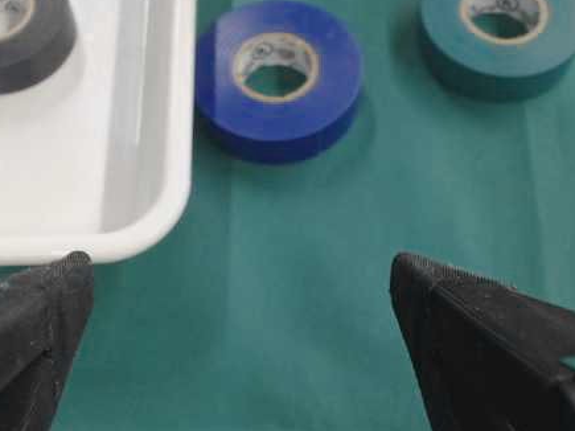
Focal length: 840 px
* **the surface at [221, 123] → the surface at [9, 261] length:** 4in
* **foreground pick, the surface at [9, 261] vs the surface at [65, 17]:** the surface at [9, 261]
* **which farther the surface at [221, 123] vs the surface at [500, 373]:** the surface at [221, 123]
